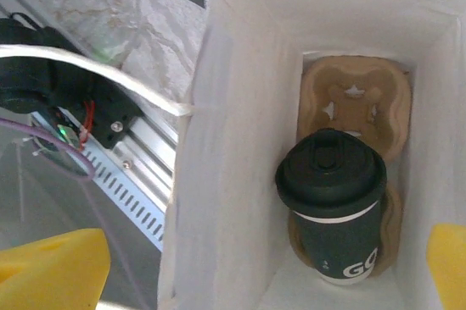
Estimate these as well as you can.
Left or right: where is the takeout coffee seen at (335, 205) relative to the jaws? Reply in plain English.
For alignment with the takeout coffee seen at (335, 205), the direction of travel is right.
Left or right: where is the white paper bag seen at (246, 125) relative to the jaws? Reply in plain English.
For alignment with the white paper bag seen at (246, 125), the direction of travel is left.
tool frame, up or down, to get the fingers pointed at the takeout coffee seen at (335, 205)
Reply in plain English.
In the gripper frame, the vertical direction toward the takeout coffee seen at (335, 205) is down.
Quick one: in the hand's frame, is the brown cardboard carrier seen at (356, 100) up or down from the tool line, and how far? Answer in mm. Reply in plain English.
The up/down offset of the brown cardboard carrier seen at (356, 100) from the tool axis, in gripper coordinates, is 64 millimetres down.
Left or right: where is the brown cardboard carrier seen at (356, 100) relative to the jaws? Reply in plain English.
For alignment with the brown cardboard carrier seen at (356, 100), the direction of travel is right.
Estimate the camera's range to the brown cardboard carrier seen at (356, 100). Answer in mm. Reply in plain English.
Measured from the camera, the brown cardboard carrier seen at (356, 100) is 358 millimetres away.
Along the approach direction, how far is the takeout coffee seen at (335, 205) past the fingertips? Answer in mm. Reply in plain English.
Ignoring sideways offset, the takeout coffee seen at (335, 205) is ahead of the fingertips along the gripper's pointing direction by 119 millimetres.
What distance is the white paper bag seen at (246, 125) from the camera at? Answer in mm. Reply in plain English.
Along the camera's viewing axis, the white paper bag seen at (246, 125) is 193 millimetres out.
